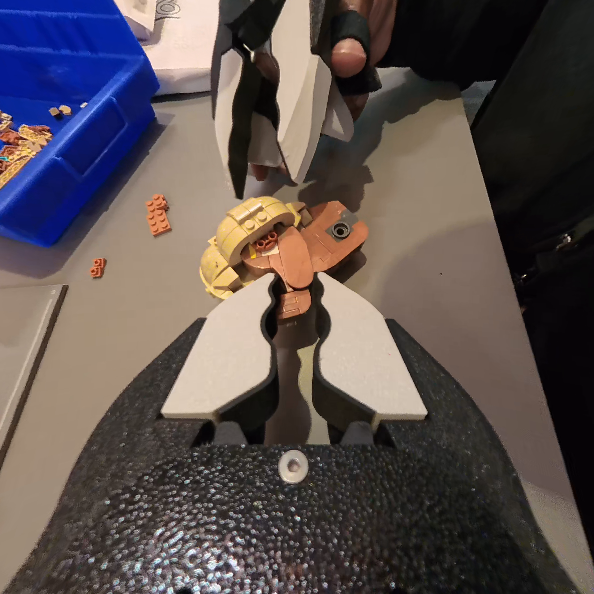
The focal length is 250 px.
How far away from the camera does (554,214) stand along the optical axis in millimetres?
150

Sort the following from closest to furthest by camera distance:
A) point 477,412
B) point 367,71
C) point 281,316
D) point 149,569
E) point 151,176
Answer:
point 149,569 < point 477,412 < point 281,316 < point 367,71 < point 151,176

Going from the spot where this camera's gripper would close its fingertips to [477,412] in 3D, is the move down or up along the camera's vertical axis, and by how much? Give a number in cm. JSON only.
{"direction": "down", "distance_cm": 4.0}

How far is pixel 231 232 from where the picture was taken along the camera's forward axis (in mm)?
132

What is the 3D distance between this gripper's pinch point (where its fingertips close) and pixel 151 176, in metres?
0.20

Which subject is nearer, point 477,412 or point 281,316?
point 477,412

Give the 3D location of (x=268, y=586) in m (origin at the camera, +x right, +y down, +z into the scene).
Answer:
(-0.004, 0.042, 0.036)

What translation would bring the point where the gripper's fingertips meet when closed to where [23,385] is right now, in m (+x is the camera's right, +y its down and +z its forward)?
(-0.180, 0.070, 0.022)

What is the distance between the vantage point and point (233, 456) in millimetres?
51

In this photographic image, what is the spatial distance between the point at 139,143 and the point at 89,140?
69 mm

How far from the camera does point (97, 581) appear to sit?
0.04 metres

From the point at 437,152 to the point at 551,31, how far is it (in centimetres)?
9.0

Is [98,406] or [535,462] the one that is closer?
[535,462]

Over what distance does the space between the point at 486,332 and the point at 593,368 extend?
0.160 ft

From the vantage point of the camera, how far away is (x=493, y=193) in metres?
0.21

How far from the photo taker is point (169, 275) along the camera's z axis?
0.647ft

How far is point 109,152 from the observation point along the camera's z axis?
232 millimetres

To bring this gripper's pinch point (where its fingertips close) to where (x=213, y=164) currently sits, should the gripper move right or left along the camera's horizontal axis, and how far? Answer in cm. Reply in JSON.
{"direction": "left", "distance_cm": 8.2}

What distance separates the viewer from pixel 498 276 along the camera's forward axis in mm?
177

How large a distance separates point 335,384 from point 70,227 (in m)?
0.28

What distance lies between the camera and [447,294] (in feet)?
0.57

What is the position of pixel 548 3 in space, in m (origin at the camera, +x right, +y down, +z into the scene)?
(0.184, -0.214, 0.182)

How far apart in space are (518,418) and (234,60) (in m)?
0.28

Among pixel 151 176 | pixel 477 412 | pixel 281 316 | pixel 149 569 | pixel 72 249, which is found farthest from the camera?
pixel 151 176

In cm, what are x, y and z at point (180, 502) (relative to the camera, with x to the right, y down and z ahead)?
(-2.1, 3.7, 4.4)

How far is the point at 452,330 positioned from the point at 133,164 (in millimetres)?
324
